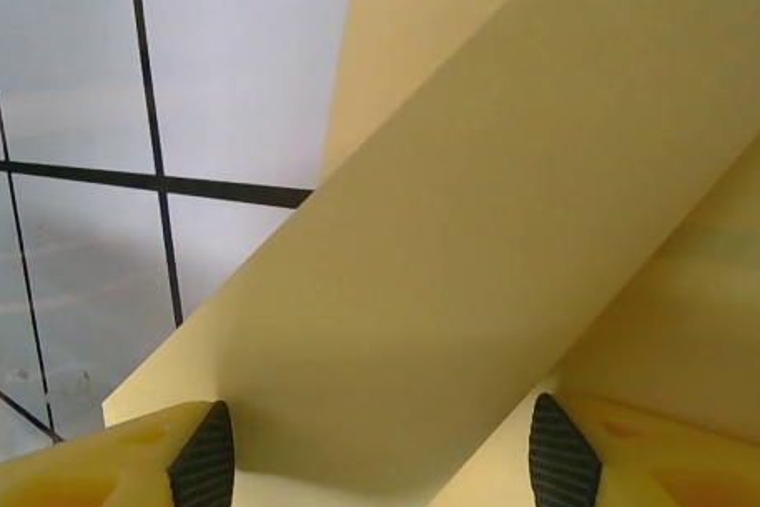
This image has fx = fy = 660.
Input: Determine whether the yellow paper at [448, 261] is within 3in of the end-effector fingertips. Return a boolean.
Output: True
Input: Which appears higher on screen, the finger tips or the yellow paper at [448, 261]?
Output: The yellow paper at [448, 261]
